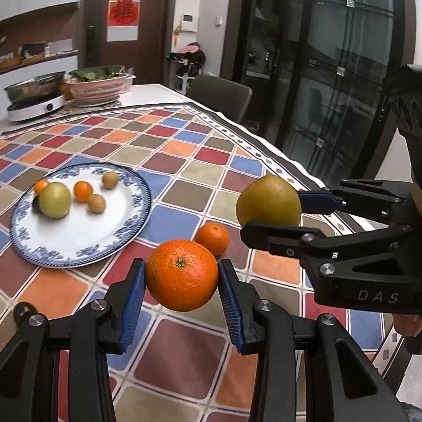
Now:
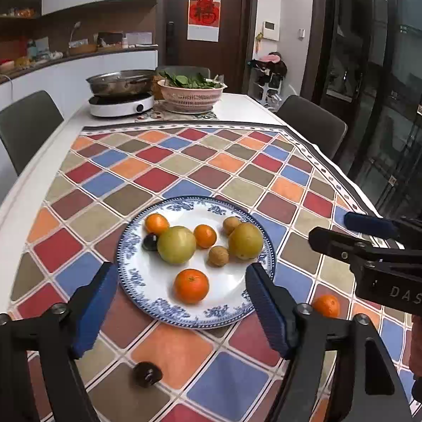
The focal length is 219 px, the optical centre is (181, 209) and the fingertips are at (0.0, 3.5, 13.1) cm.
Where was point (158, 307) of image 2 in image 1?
[37, 253]
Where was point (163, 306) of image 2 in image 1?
[41, 252]
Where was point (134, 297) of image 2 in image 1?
[19, 248]
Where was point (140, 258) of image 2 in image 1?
[29, 219]
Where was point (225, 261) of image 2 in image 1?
[102, 208]
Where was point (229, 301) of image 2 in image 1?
[102, 241]
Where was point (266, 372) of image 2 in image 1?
[149, 311]
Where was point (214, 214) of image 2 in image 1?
[96, 175]
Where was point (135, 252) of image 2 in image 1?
[26, 215]
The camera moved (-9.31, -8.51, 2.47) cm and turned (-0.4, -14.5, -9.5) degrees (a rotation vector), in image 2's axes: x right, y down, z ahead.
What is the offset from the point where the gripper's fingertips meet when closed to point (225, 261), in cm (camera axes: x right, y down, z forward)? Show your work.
Match in image 1: (102, 208)
Lens distortion: too large to triangulate
Depth ≈ 27.7 cm
Right of the camera ≈ 5.8 cm
Down from the camera ≈ 6.8 cm
From the fingertips = (right, down, depth) − fingertips = (5.8, 6.8, 27.7) − (0.0, 3.5, 13.1) = (5.8, 3.3, 14.6) cm
Would the fingertips close on that exact spot? no
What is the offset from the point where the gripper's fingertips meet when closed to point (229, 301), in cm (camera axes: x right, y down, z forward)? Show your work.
Match in image 1: (102, 241)
Lens distortion: too large to triangulate
Depth ≈ 24.3 cm
Right of the camera ≈ 5.8 cm
Down from the camera ≈ 11.1 cm
From the fingertips = (right, down, depth) − fingertips = (5.8, 11.1, 24.3) − (0.0, 3.5, 13.1) = (5.8, 7.6, 11.2) cm
Would the fingertips close on that exact spot? no
